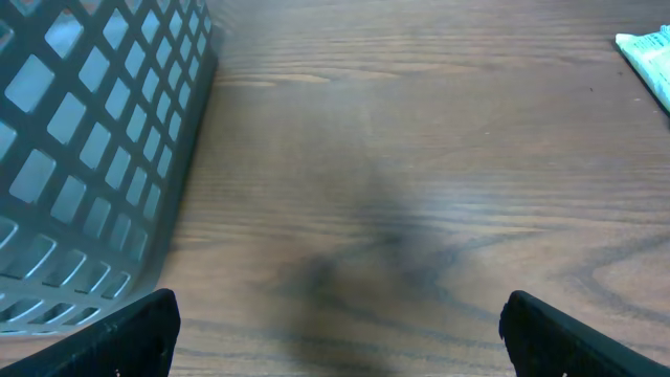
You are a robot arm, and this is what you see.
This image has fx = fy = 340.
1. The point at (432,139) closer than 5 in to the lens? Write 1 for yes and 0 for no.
0
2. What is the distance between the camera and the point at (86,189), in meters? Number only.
0.181
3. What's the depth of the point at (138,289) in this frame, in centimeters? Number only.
24.2
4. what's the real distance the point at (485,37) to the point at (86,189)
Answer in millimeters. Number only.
396
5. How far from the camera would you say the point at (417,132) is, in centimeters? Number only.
32.0
